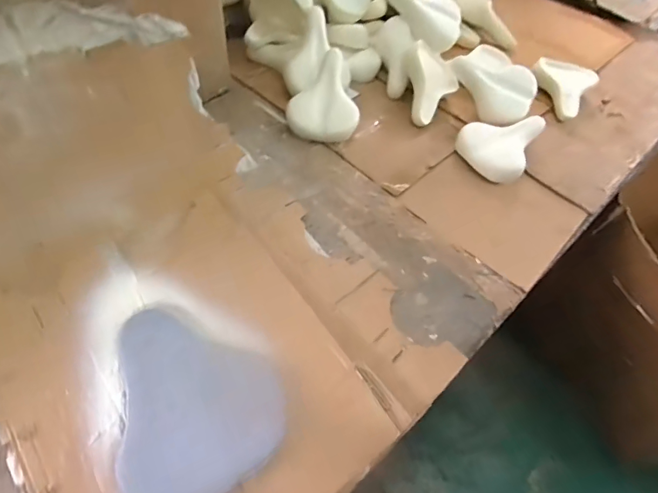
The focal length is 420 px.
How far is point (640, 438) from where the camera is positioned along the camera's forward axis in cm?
145.7

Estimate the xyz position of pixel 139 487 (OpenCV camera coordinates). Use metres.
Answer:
(-0.269, 0.341, 0.569)

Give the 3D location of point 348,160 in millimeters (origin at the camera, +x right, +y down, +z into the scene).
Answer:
(50, -232, 1129)

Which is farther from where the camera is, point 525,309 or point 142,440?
point 525,309

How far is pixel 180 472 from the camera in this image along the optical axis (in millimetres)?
588

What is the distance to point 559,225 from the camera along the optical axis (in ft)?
3.649

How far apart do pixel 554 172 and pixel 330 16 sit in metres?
0.845

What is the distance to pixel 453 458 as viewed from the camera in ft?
4.784

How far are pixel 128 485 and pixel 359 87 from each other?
1.203 m

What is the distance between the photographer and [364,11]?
1.412m

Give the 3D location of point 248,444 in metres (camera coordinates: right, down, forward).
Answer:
(-0.126, 0.304, 0.630)

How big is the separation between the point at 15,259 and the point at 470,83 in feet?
4.075

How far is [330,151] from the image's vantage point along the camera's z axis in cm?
112.4

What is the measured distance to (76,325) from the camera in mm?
686

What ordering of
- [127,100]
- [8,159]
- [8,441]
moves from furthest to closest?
[127,100] > [8,159] > [8,441]

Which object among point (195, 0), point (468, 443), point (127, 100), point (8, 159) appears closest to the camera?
point (8, 159)

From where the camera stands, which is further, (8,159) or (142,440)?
(8,159)

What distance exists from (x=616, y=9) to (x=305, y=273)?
2011mm

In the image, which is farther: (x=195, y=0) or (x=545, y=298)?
(x=545, y=298)

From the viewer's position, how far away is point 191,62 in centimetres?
93.5

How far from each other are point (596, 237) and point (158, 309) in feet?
4.157

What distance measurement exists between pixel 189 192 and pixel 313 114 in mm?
413

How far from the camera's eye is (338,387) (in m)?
0.689
